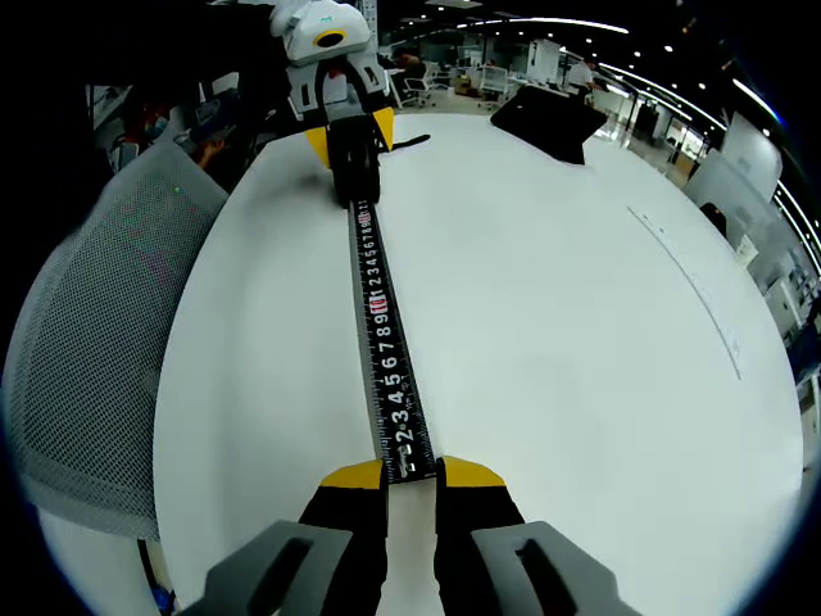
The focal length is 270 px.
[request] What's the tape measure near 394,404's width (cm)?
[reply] Approximately 2.6 centimeters.
